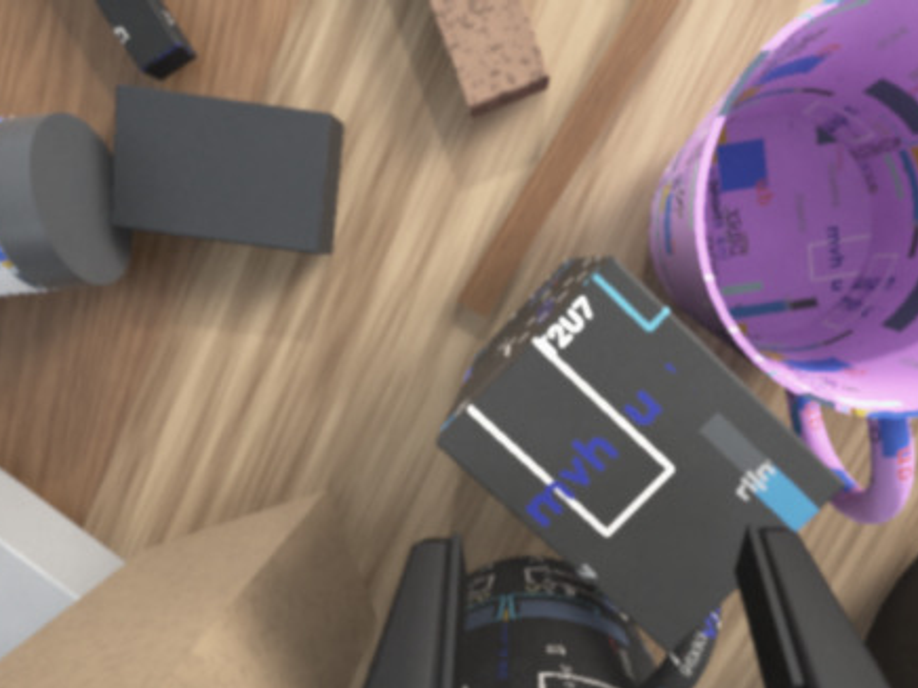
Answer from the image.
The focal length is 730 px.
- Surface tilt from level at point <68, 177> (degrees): 90
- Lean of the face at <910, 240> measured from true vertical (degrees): 5
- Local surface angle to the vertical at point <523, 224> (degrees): 90
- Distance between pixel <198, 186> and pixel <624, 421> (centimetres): 17.7
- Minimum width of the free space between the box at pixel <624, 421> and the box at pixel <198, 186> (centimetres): 6.3
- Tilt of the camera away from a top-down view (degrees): 8
